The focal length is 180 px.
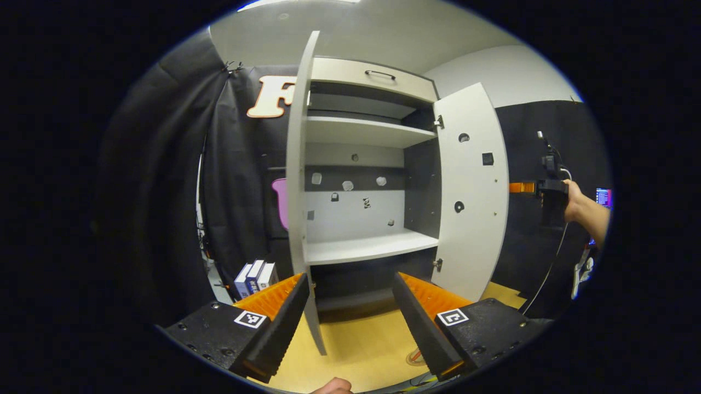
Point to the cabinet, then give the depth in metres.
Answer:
(361,251), 0.507 metres

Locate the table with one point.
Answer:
[356,339]

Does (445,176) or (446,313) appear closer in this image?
(446,313)

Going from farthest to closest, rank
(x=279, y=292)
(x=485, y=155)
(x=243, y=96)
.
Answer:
(x=243, y=96), (x=485, y=155), (x=279, y=292)

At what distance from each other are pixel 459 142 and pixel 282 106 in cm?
75.4

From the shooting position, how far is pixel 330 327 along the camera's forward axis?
46.5 cm

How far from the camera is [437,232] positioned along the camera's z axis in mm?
584

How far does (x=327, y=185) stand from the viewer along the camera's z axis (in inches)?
28.03

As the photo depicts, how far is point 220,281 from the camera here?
22.69 inches

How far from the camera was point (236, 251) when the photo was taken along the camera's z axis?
0.631 m

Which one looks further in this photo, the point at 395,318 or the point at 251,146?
the point at 251,146

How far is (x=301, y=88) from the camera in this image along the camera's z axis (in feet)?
0.563

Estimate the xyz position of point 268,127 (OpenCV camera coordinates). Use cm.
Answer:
(-36.4, -36.8, 66.8)

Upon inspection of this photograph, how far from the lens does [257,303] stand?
0.082 m

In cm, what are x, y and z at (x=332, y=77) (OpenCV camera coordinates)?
(-5.3, -43.1, 41.6)

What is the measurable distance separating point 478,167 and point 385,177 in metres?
0.445

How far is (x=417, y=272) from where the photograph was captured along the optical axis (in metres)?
0.653

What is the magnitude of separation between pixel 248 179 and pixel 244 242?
320mm

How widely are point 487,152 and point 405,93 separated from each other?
0.357 meters
